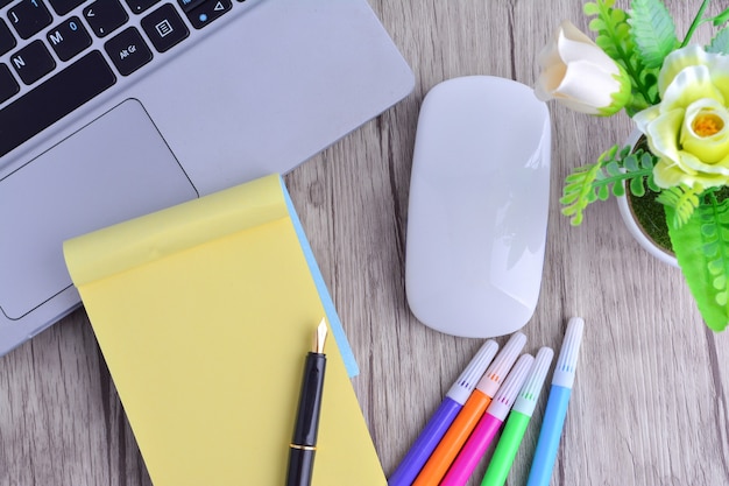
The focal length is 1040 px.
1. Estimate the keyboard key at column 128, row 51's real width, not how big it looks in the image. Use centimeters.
It's about 1.5 centimeters across.
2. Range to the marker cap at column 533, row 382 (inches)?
18.2 inches from the camera.
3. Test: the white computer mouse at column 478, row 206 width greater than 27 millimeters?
yes
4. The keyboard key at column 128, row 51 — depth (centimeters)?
Somewhere near 43.1 centimeters.
